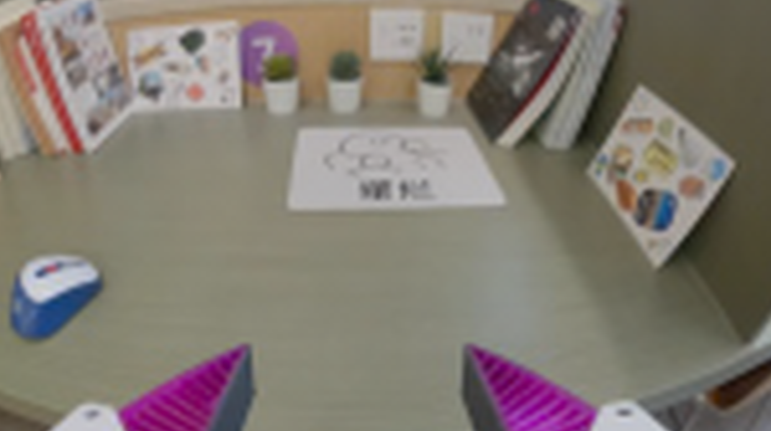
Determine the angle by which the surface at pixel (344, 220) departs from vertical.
~90 degrees
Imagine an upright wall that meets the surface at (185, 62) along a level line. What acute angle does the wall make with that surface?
~10 degrees
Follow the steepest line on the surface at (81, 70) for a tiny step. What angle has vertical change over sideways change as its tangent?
~78 degrees
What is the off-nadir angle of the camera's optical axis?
~53 degrees
